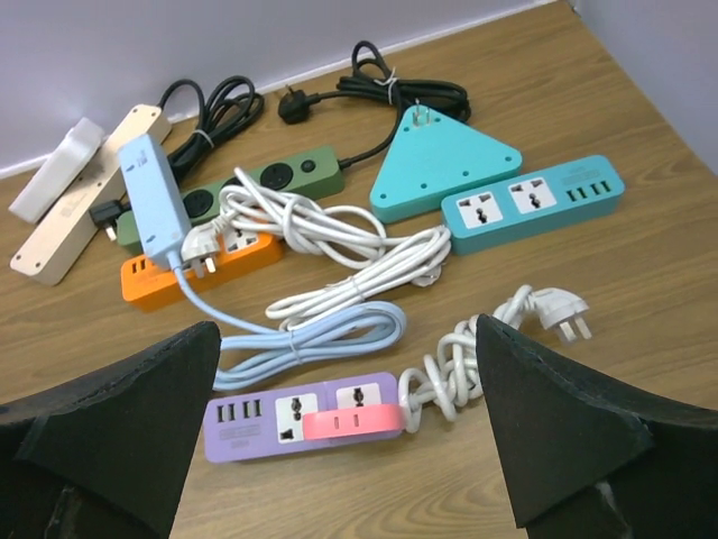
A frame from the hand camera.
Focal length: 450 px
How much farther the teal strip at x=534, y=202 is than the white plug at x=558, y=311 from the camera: 80 mm.
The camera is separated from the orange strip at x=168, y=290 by 430 mm.
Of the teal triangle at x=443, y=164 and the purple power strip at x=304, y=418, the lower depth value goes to the purple power strip.
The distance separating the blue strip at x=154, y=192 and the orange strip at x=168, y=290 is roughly 101 mm.
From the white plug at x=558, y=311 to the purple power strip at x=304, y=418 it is 193 mm.
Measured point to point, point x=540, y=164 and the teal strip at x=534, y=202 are 78 mm apart.
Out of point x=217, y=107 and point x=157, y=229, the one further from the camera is point x=217, y=107.
